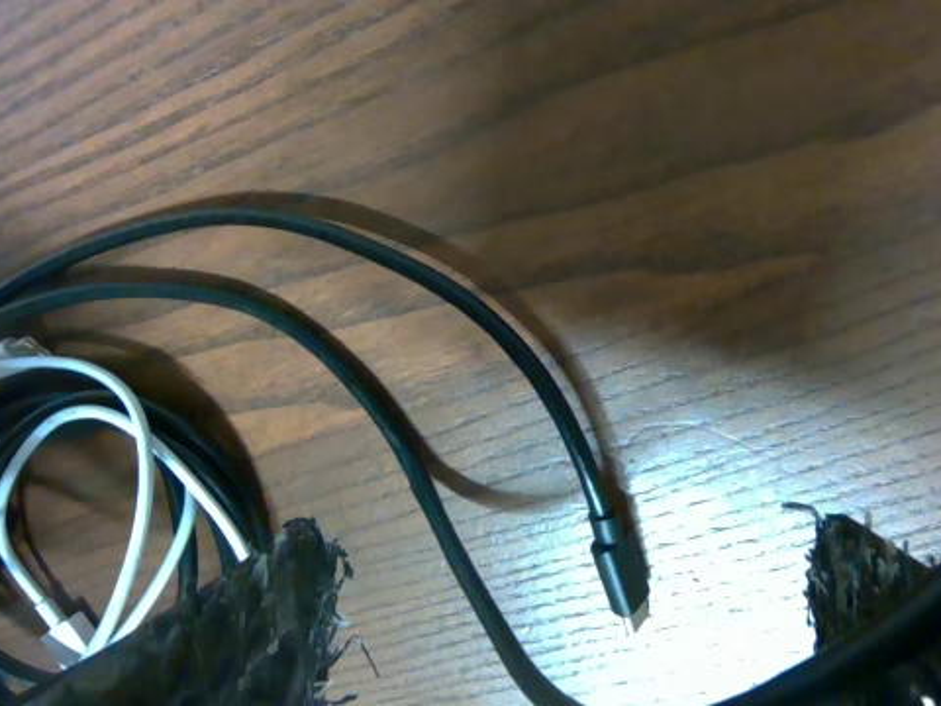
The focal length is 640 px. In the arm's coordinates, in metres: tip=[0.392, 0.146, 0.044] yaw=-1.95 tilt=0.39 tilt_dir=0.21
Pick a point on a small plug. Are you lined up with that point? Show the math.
Small plug: pixel (614, 550)
Going straight down, the gripper lands at: (607, 484)
Offset right in the image ≈ 0.001 m
Offset up in the image ≈ -0.014 m
Image right, in the arm's axes = (cos(yaw), sin(yaw)) = (cos(-1.95), sin(-1.95)) = (-0.370, -0.929)
Image up, in the arm's axes = (-sin(yaw), cos(yaw)) = (0.929, -0.370)
Move = offset right × image right + offset up × image up = 0.001 × (-0.370, -0.929) + (-0.014) × (0.929, -0.370) = (-0.013, 0.004) m
Target = tip + move = (0.392, 0.146) + (-0.013, 0.004) = (0.379, 0.150) m
Distance to move = √((-0.013)² + 0.004²) = 0.014 m
Lined up (within 0.02 m)? 0.014 < 0.02, so yes
